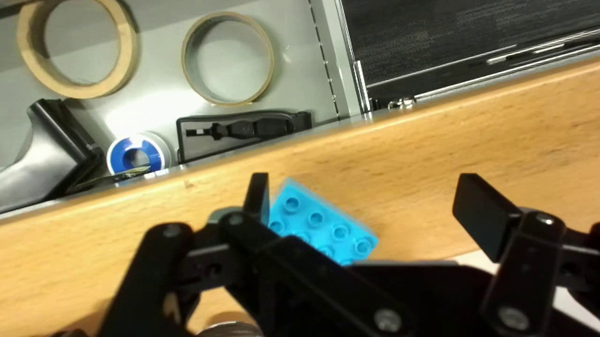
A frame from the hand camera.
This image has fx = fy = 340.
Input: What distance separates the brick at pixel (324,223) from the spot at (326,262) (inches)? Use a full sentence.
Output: Between the brick at pixel (324,223) and the spot at (326,262), the distance is 4.5 in.
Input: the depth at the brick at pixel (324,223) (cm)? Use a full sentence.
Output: The brick at pixel (324,223) lies at roughly 20.1 cm from the camera.
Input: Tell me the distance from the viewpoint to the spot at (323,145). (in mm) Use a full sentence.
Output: The camera is separated from the spot at (323,145) by 211 mm.
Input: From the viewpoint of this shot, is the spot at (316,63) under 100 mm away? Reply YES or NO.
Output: NO
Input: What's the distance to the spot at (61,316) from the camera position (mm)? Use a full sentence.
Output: Relative to the camera, the spot at (61,316) sits at a depth of 225 mm.
